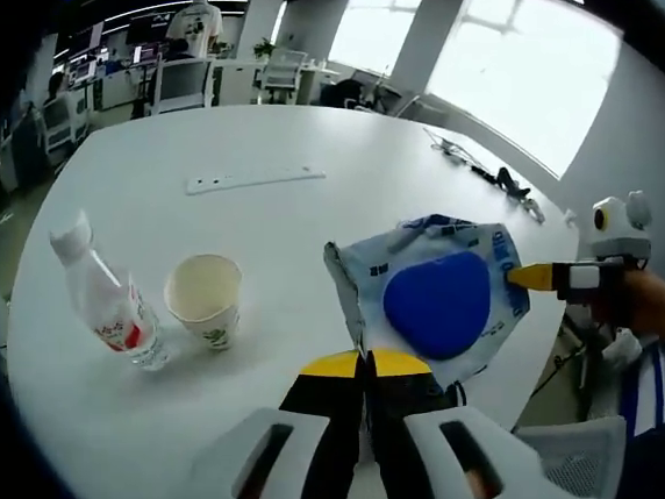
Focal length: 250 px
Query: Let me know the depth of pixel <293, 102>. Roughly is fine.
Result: roughly 114 inches
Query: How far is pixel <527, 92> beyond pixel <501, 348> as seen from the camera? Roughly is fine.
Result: roughly 40 inches
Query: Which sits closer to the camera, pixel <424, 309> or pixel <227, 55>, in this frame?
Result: pixel <424, 309>
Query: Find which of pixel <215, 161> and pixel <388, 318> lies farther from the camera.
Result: pixel <215, 161>
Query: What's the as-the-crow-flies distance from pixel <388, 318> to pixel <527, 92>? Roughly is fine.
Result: roughly 97 inches
